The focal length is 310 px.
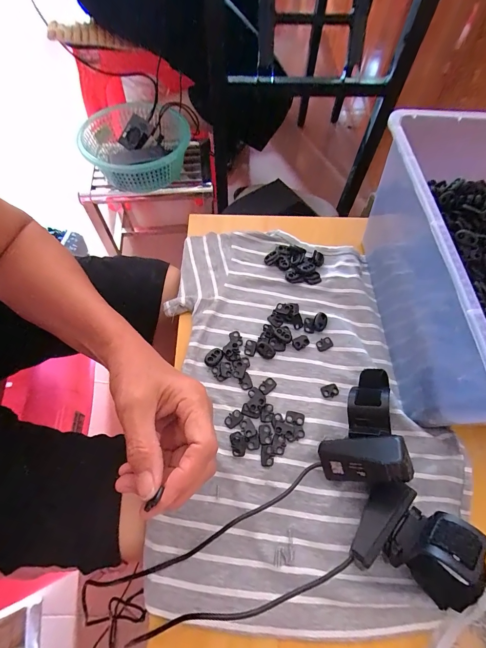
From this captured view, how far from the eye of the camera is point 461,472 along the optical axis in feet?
0.862

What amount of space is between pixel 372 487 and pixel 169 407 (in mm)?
190

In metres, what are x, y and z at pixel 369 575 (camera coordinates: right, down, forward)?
(0.101, 0.201, 0.246)

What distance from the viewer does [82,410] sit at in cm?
52.5

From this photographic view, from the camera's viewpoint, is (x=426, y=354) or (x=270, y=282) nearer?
(x=426, y=354)

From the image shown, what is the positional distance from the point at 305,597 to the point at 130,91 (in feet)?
5.817

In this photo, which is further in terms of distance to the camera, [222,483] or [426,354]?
[426,354]

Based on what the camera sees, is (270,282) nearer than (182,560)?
No

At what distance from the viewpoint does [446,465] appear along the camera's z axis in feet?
0.879

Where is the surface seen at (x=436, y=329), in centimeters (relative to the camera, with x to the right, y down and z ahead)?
(20.8, 0.6, 33.2)

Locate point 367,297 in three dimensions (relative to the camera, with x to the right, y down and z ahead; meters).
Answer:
(0.146, -0.031, 0.362)

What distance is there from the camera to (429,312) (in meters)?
0.342

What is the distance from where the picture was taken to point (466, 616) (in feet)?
0.682

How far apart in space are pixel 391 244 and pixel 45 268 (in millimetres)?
387

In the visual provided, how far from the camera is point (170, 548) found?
250 mm

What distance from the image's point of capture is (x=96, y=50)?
2.528ft

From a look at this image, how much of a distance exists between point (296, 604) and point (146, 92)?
5.487 ft

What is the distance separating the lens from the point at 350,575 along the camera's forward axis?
0.246 meters

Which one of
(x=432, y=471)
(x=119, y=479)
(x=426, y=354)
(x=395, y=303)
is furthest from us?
(x=395, y=303)

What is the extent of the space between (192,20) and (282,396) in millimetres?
886

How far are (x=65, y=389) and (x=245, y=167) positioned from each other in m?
1.108

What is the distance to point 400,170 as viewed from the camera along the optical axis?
32.4 cm

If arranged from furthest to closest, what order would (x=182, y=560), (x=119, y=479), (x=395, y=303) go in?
(x=395, y=303) > (x=182, y=560) > (x=119, y=479)
